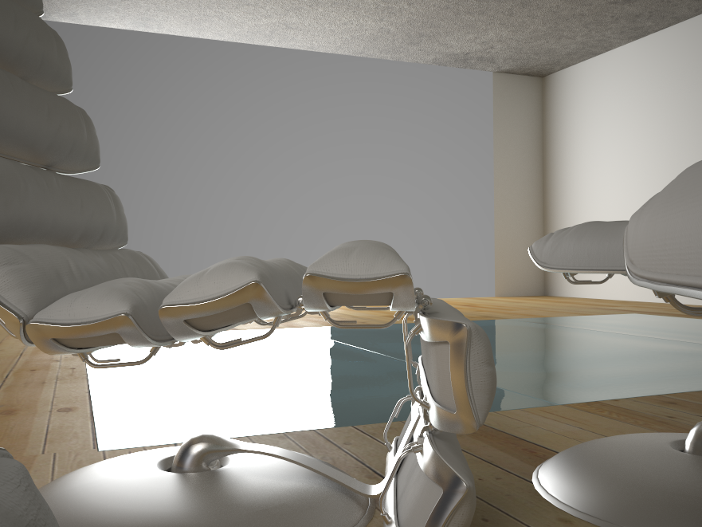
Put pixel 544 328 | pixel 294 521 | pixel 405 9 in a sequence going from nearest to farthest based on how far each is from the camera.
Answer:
pixel 294 521 < pixel 544 328 < pixel 405 9

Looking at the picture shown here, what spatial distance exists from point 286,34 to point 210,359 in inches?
173

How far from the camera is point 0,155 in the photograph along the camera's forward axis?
1.10 meters

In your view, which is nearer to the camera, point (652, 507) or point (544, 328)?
point (652, 507)

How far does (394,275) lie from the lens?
78 centimetres

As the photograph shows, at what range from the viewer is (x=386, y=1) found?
18.3ft

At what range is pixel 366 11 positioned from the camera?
5.79 metres

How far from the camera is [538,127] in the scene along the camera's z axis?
7841mm

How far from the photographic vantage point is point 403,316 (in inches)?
194

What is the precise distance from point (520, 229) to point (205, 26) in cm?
390

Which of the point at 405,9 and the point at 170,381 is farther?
the point at 405,9

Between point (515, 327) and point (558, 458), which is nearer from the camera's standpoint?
point (558, 458)

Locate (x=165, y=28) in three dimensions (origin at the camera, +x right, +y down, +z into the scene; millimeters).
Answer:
(-1633, -2070, 6209)

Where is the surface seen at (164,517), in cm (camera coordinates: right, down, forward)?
(-23, 32, 90)

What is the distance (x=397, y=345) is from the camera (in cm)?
316

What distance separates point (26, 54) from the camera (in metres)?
1.19

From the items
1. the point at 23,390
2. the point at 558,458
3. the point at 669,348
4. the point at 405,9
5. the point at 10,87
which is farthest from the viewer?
the point at 405,9

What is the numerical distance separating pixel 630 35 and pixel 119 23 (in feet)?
15.0

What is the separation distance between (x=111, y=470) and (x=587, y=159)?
6.86 metres

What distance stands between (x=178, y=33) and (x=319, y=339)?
4.05 metres

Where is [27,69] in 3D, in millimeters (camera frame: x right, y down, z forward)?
(-558, -334, 1224)

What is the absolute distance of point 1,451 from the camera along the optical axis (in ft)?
0.85

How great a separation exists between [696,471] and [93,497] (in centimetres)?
85
